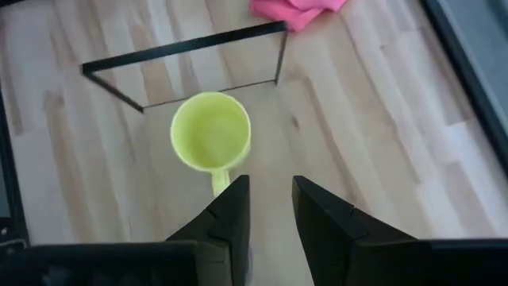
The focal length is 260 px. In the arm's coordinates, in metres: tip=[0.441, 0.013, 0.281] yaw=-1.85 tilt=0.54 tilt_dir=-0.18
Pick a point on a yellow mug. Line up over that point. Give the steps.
Yellow mug: at (210, 124)
Going straight down, the gripper lands at: (271, 187)
Error right in the image ≈ -0.077 m
Error up in the image ≈ 0.079 m
Image right, in the arm's axes = (cos(yaw), sin(yaw)) = (cos(-1.85), sin(-1.85)) = (-0.276, -0.961)
Image up, in the arm's axes = (-sin(yaw), cos(yaw)) = (0.961, -0.276)
Move = error right × image right + error up × image up = -0.077 × (-0.276, -0.961) + 0.079 × (0.961, -0.276) = (0.097, 0.052) m
New position = tip + move = (0.441, 0.013) + (0.097, 0.052) = (0.538, 0.065) m
Distance to move = √(0.097² + 0.052²) = 0.110 m
Lined up already (within 0.02 m)? 0.110 ≥ 0.02, so no
